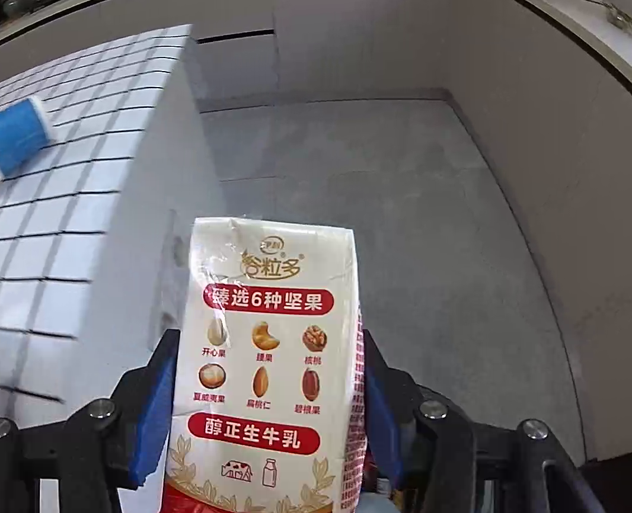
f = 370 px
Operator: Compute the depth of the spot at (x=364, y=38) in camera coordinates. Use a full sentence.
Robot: The spot at (x=364, y=38) is at a depth of 1.43 metres.
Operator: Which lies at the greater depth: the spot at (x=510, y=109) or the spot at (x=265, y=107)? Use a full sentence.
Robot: Of the spot at (x=510, y=109) and the spot at (x=265, y=107), the one farther from the camera is the spot at (x=265, y=107).
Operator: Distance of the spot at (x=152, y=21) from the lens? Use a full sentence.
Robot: In camera coordinates, the spot at (x=152, y=21) has a depth of 1.22 metres.
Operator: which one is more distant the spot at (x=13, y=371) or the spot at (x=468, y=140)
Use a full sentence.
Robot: As for the spot at (x=13, y=371) and the spot at (x=468, y=140), the farther away is the spot at (x=468, y=140).
